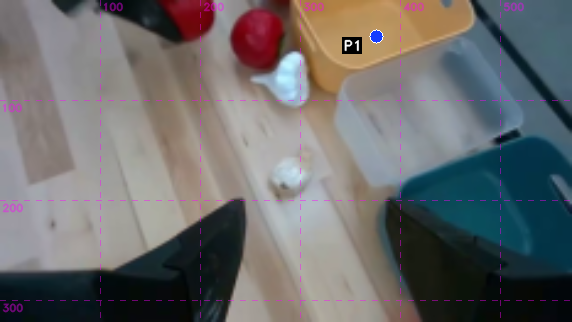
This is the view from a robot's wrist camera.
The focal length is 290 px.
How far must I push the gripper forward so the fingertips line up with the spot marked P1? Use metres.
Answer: Something like 0.36 m.
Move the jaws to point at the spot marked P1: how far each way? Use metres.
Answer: 0.11 m right and 0.08 m up, then it's aligned.
